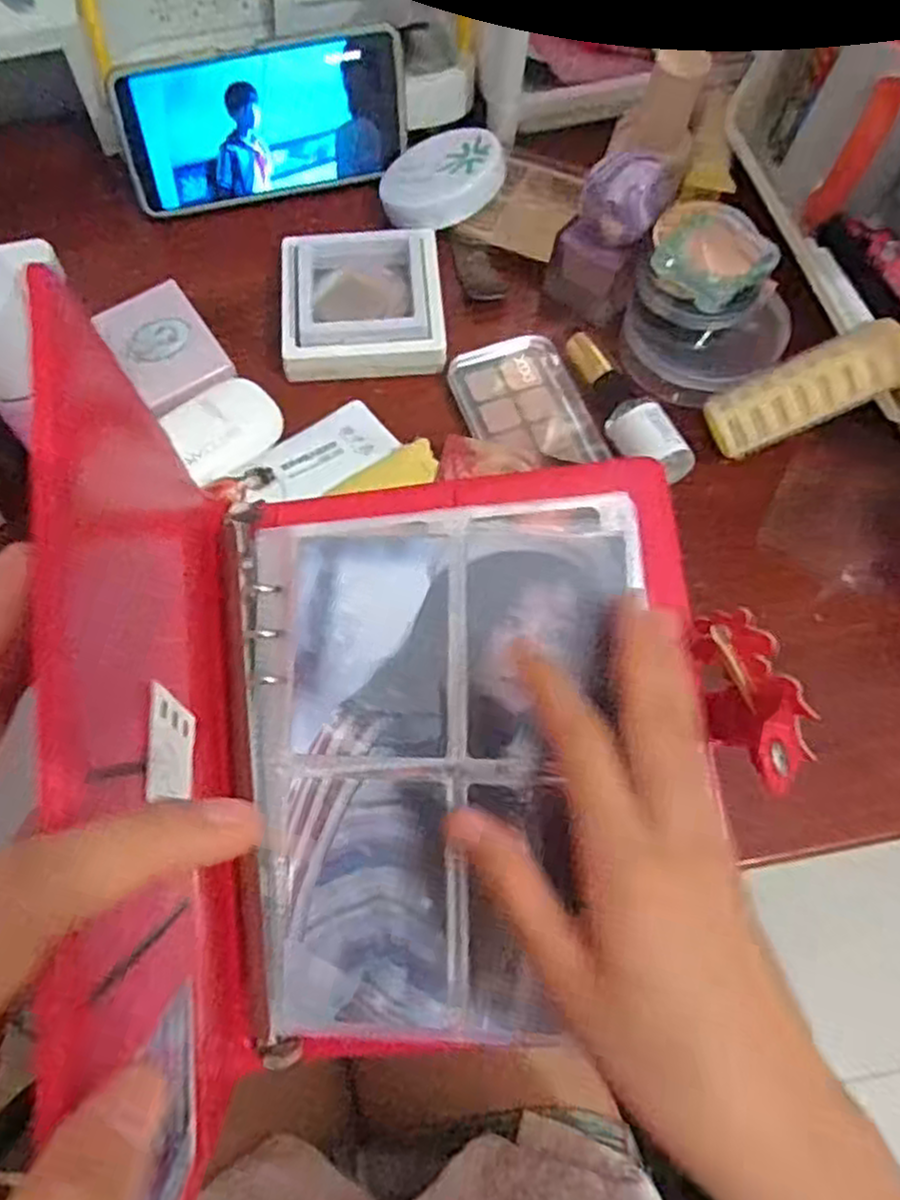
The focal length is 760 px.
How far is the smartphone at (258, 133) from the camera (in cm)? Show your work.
Edges: (121, 143), (404, 95)
True span across the line of sight ≈ 17.0 cm
Apparent span = √((404 - 121)² + (143 - 95)²) = 287 px
Distance from the camera = focal length · true span / apparent span = 760 · 17.0 / 287 = 45.0 cm
